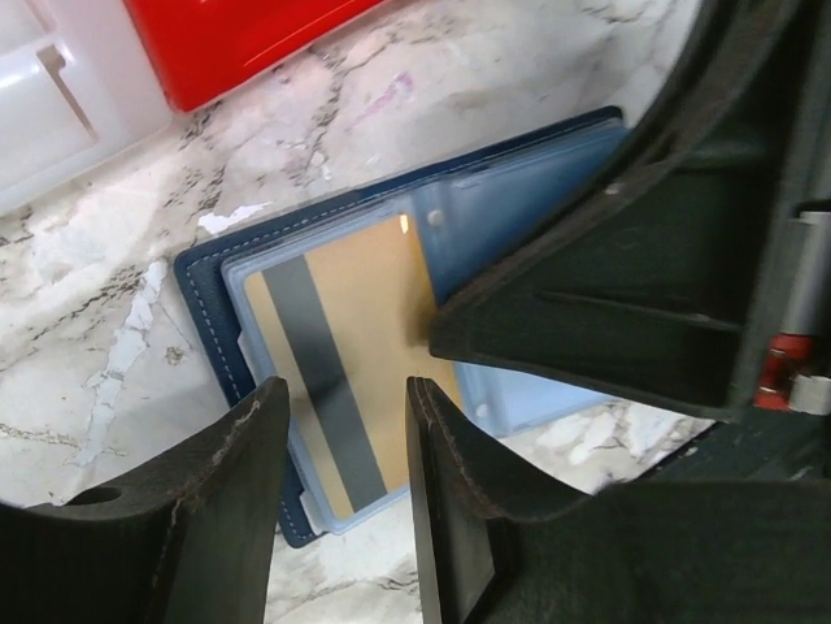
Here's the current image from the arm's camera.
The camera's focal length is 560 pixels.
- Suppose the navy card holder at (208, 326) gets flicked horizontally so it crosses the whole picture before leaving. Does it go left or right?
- right
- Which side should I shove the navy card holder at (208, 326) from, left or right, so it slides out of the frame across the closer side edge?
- right
